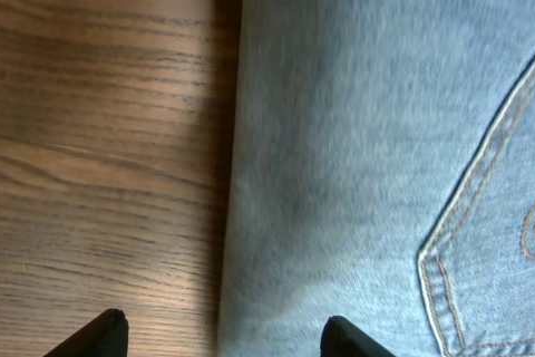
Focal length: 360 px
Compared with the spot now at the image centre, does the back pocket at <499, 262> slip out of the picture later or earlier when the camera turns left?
Earlier
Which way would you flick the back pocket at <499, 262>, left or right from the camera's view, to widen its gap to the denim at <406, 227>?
Right
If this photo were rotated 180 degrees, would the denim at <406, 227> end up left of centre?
Yes
